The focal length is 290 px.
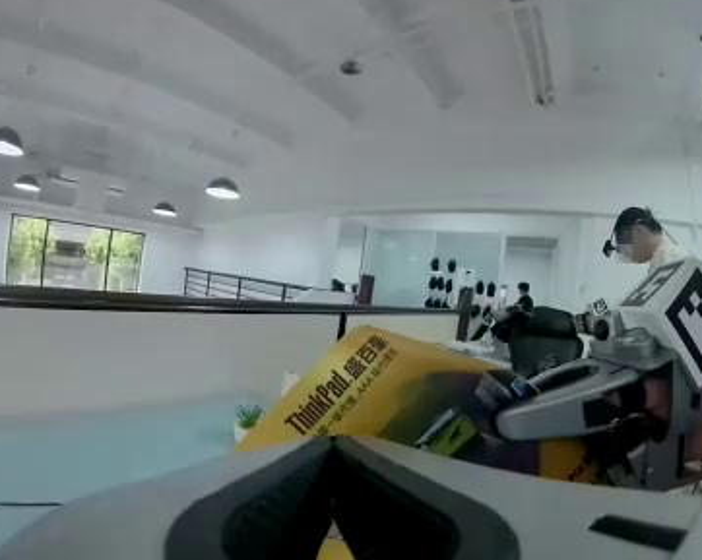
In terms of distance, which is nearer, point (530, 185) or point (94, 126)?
point (530, 185)

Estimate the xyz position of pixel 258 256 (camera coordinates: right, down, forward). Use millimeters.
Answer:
(-1814, -471, 5565)

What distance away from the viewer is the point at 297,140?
4.990m

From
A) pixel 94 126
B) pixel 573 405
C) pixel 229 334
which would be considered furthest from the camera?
pixel 94 126

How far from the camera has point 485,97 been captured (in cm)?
319.1

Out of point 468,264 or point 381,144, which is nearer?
point 381,144

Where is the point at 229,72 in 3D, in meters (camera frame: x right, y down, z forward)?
(-1.542, -2.772, 3.205)

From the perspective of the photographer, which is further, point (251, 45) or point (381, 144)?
point (381, 144)

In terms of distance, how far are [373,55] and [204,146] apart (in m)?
3.644

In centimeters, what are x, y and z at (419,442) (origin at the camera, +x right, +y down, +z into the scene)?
(4.9, 11.2, 18.4)

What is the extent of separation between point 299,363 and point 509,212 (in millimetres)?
3023

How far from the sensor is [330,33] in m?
2.641

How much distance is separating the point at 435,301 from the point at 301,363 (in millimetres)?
4531

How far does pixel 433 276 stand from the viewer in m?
5.322

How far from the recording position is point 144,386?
23.44 inches

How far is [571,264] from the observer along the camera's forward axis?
12.324ft

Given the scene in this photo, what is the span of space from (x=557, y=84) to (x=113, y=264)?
7.725 metres

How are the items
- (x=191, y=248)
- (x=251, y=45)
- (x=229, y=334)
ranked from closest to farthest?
(x=229, y=334)
(x=251, y=45)
(x=191, y=248)

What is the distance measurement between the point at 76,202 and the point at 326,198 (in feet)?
16.175

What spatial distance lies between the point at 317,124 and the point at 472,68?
254.5 centimetres

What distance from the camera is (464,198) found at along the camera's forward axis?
10.883 ft

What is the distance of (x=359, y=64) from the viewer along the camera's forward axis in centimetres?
220.0

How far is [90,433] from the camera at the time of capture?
1.339 ft
